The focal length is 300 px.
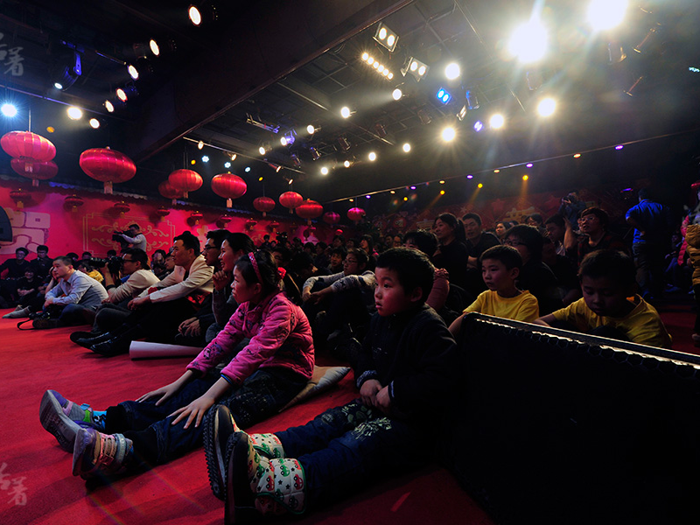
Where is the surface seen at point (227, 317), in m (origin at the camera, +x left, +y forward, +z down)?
(1.02, 2.51, 0.45)

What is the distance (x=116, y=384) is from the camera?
2174mm

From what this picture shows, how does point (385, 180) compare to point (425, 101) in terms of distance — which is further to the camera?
point (385, 180)

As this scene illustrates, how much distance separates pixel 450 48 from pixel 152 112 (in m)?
5.71

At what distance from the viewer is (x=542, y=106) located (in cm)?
582

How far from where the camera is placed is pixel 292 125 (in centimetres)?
700

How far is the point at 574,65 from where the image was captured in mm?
4625

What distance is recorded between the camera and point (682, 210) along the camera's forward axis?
598cm

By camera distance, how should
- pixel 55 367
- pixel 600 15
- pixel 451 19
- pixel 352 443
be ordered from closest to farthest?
pixel 352 443
pixel 55 367
pixel 600 15
pixel 451 19

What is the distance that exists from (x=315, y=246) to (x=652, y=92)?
8716mm

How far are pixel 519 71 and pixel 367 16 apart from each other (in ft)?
9.40

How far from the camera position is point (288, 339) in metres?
1.74

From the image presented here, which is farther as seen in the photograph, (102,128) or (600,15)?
(102,128)

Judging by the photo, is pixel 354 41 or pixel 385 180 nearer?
pixel 354 41

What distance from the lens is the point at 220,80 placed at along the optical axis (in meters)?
4.63

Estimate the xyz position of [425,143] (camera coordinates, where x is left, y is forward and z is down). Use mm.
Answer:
(-2016, 8170, -3176)

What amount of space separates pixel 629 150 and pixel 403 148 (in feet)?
16.1

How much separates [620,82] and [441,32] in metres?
3.47

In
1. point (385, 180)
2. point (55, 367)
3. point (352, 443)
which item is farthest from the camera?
point (385, 180)

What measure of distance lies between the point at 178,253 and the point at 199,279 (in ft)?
1.14

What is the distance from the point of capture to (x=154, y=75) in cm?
549

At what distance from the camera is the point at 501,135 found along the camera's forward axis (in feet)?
22.9

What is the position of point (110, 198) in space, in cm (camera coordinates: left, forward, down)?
(657, 827, -176)
